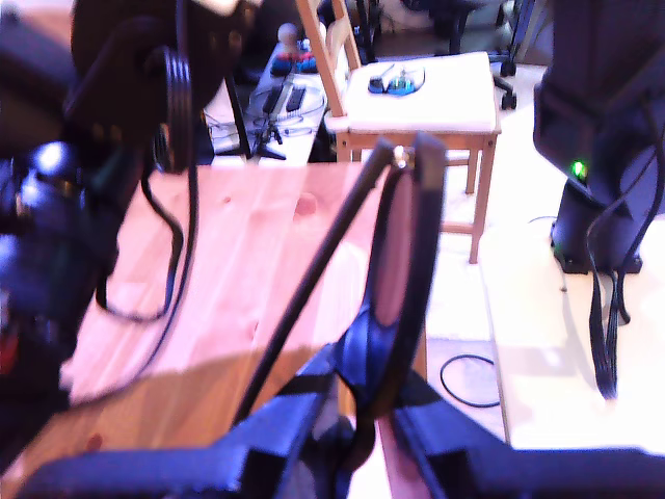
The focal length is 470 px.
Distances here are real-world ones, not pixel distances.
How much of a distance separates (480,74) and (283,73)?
0.654 meters

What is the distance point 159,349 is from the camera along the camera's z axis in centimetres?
37.0

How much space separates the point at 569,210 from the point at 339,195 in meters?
0.233

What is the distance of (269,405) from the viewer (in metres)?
0.096

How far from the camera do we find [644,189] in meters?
0.294

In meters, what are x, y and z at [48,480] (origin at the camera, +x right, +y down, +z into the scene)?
(-0.034, 0.026, 0.055)

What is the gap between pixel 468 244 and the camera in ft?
5.139

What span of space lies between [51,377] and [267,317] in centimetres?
21.3

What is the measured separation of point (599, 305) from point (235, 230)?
0.328 metres

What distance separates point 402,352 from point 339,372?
1.38 inches

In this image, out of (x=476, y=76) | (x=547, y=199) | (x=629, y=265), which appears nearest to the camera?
(x=629, y=265)

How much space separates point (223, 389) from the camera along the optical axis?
338 millimetres

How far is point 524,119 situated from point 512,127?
0.092 meters

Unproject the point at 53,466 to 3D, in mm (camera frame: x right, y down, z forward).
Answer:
(-35, 26, 57)

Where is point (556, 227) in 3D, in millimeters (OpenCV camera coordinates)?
(172, -22, 375)

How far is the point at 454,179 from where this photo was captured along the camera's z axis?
1.755 m

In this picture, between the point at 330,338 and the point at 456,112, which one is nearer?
the point at 330,338

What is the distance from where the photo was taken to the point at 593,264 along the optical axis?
344 mm

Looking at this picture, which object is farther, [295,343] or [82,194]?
[295,343]

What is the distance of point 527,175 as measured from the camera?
177.3cm

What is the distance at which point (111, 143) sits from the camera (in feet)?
0.692

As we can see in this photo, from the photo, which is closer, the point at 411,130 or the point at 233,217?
the point at 233,217

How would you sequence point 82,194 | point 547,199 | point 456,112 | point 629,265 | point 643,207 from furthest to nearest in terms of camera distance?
point 547,199, point 456,112, point 629,265, point 643,207, point 82,194
